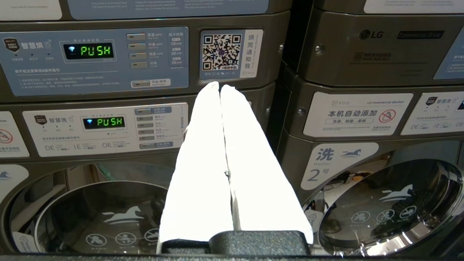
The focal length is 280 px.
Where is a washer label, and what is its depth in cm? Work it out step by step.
Position in the image: (344, 114)
Endpoints: (308, 114), (401, 115)
Apparent size = √((401 − 308)² + (115 − 114)²) = 93 px
Actual size ≈ 19.2 cm
Depth = focal length × actual size / apparent size = 280 × 19.2 / 93 = 57.8 cm
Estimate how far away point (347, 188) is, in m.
0.69
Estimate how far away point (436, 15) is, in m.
0.44
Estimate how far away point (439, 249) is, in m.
1.01
